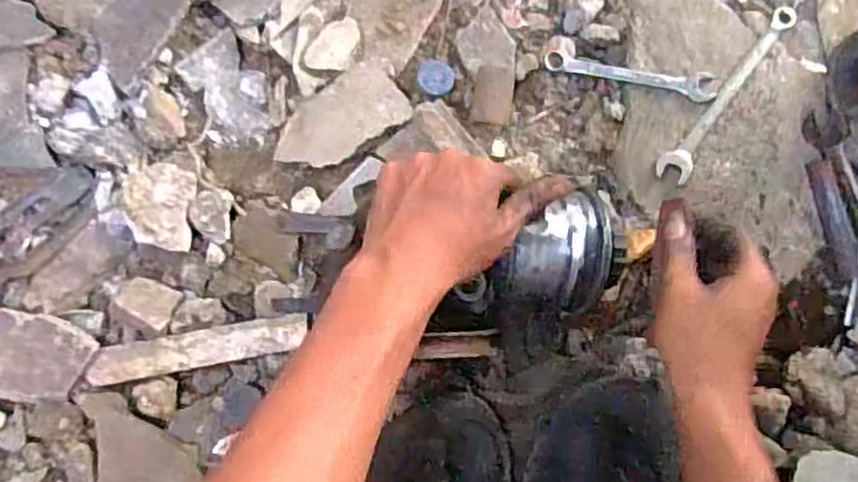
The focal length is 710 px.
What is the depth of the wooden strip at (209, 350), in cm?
55.7
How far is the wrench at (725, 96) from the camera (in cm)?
61.9
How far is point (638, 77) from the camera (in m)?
0.61
